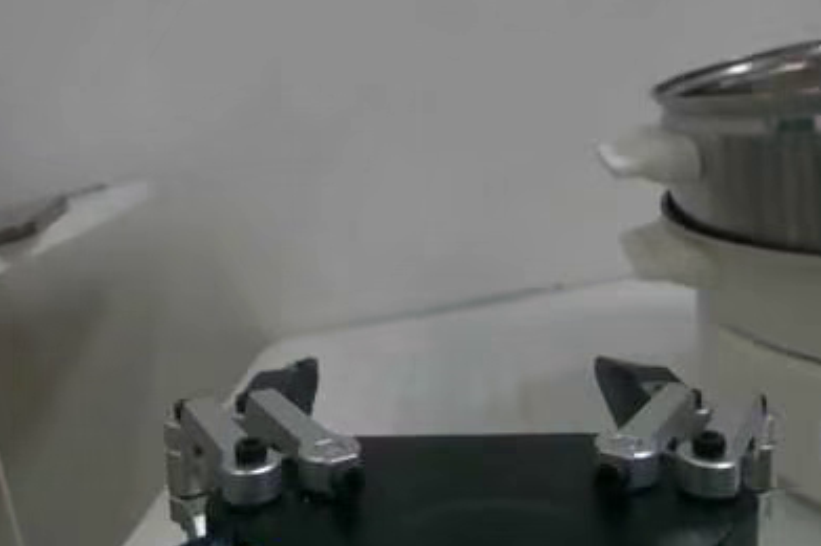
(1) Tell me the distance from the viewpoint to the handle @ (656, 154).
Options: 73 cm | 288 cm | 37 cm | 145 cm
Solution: 37 cm
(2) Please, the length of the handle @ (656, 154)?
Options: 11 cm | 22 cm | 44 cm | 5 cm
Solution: 5 cm
